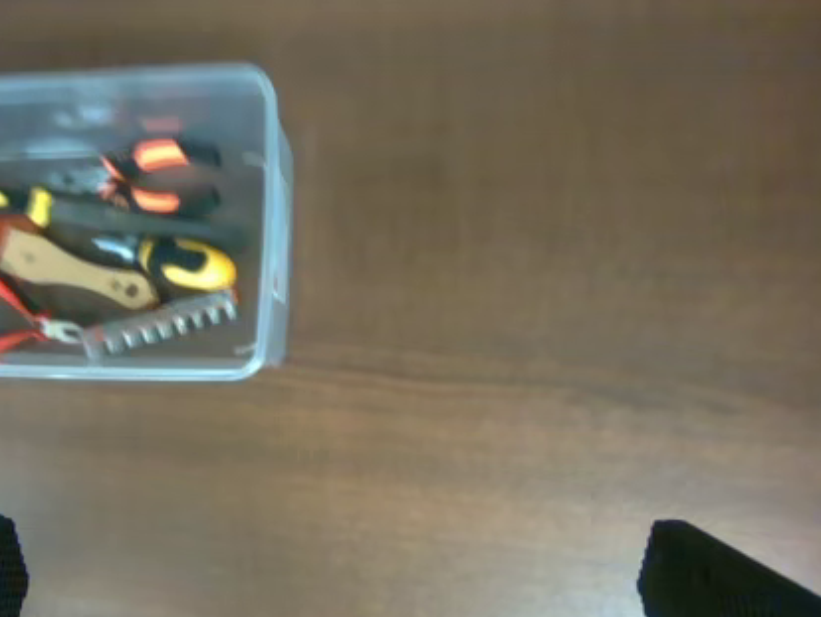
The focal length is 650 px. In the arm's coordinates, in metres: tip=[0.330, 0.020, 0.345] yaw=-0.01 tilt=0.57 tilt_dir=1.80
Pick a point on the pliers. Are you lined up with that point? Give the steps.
Pliers: at (52, 330)
Going straight down, the gripper lands at: (410, 428)
Offset right in the image ~ -0.267 m
Offset up in the image ~ 0.069 m
Image right, in the arm's axes = (cos(yaw), sin(yaw)) = (cos(-0.01), sin(-0.01)) = (1.000, -0.010)
Image up, in the arm's axes = (-sin(yaw), cos(yaw)) = (0.010, 1.000)
Move = offset right * image right + offset up * image up = -0.267 * (1.000, -0.010) + 0.069 * (0.010, 1.000) = (-0.266, 0.072) m
Goal = tip + move = (0.330, 0.020) + (-0.266, 0.072) = (0.064, 0.092) m
Distance to move = sqrt((-0.266)**2 + 0.072**2) = 0.276 m
Lined up (within 0.02 m)? 0.276 >= 0.02, so no
